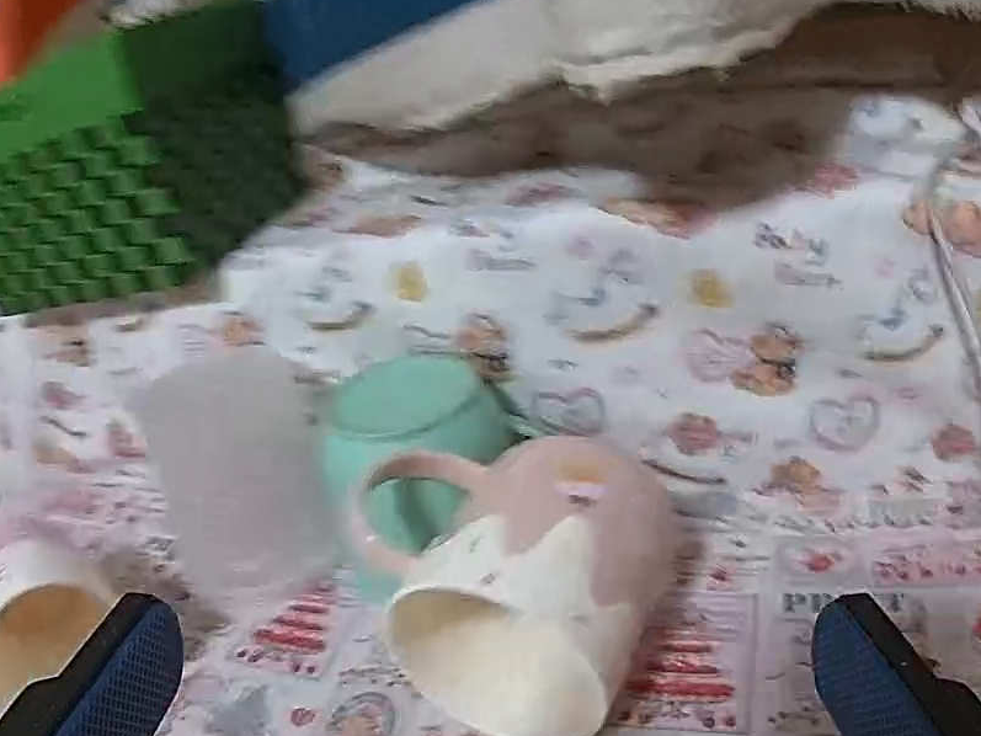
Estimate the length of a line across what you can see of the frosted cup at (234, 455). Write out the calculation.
Real size ≈ 12.5 cm
Edges: (204, 358), (279, 598)
Size in the image = √((279 - 204)² + (598 - 358)²) = 251 px
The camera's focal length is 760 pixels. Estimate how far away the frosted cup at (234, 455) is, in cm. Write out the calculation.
Depth = focal length × real size / size in the image = 760 × 12.5 / 251 = 37.8 cm
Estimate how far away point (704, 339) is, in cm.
33.0
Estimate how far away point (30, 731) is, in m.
0.068
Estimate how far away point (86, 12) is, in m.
0.396
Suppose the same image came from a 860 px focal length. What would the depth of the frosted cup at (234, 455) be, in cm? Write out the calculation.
Depth = focal length × real size / size in the image = 860 × 12.5 / 251 = 42.8 cm
